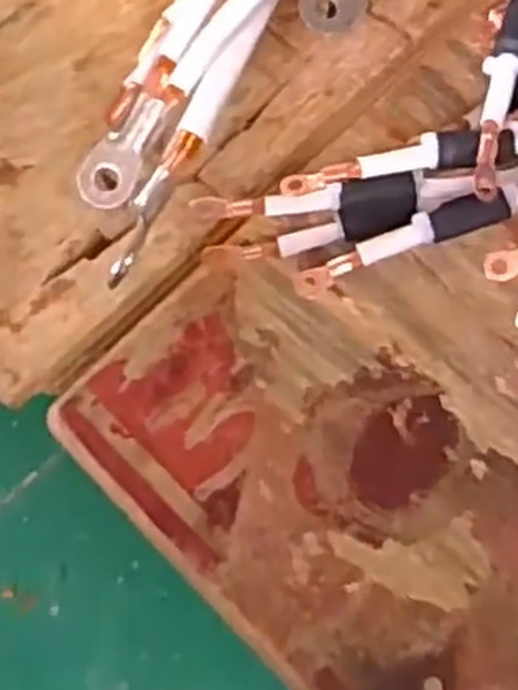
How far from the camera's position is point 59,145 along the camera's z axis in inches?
17.38

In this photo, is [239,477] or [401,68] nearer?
[239,477]

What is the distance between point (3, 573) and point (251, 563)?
31.38 inches

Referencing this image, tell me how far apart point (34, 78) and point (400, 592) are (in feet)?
0.918

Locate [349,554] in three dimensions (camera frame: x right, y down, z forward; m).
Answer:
(0.036, 0.077, 0.387)

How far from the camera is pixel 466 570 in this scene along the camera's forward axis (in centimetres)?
38.3

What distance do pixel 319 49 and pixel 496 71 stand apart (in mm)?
116

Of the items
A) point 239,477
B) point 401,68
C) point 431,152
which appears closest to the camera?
point 431,152

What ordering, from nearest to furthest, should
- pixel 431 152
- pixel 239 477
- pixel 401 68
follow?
pixel 431 152 < pixel 239 477 < pixel 401 68

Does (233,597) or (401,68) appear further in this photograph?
(401,68)

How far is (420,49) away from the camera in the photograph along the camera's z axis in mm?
448

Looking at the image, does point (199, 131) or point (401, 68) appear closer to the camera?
point (199, 131)

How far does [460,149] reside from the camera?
0.354 m

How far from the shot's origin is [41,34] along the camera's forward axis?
1.518 ft

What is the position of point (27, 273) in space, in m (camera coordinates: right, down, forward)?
(-0.099, -0.033, 0.428)

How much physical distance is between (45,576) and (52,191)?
29.86 inches

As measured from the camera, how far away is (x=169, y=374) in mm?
412

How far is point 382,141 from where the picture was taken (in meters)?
0.428

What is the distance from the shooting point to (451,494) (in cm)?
39.1

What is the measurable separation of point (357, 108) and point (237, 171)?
6.4 centimetres

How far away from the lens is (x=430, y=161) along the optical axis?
359 mm

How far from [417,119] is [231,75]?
9.7 centimetres

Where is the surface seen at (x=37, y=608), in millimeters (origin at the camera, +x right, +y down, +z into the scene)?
(-229, 267, 1112)
